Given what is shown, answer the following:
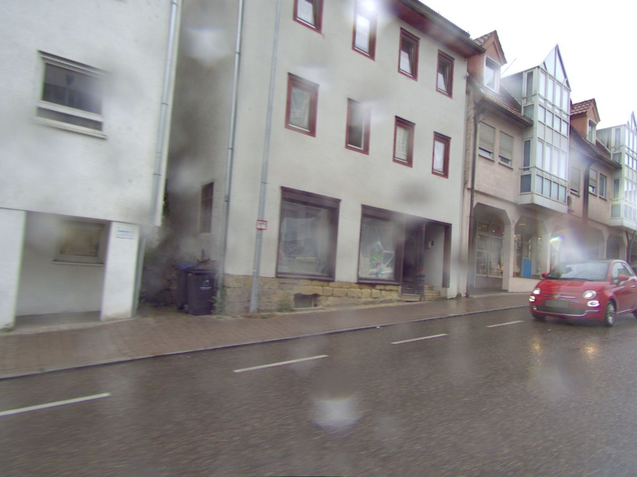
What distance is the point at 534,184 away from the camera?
645 inches

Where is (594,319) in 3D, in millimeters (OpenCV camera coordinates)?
(6325, 1786, 9145)

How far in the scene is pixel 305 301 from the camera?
1038cm

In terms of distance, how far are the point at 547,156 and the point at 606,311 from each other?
32.4ft

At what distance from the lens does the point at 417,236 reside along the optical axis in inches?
518

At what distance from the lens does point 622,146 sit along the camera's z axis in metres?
22.5

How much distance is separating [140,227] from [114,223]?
5.46 ft

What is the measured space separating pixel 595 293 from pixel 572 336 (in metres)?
1.06

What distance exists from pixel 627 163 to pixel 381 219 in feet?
62.1

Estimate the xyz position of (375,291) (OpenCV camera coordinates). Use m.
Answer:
(1.68, 1.52, 11.63)

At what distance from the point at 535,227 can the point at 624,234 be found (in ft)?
26.8

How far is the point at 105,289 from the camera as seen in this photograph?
7.53 meters

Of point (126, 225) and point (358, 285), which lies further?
point (358, 285)

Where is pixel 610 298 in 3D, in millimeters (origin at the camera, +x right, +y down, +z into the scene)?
(6626, 1320, 9078)

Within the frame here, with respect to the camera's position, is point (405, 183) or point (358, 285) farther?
point (405, 183)

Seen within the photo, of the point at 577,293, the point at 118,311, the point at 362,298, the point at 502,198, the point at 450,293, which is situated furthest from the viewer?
the point at 502,198

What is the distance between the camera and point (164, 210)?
12.9 m

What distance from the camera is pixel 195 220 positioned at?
10.6m

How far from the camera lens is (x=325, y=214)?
10936mm

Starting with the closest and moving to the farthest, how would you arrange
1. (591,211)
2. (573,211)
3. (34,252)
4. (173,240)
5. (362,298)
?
(34,252)
(362,298)
(173,240)
(573,211)
(591,211)

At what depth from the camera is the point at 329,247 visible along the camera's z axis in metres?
10.8

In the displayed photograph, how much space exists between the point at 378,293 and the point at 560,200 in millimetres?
11110

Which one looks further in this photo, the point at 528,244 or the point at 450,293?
the point at 528,244
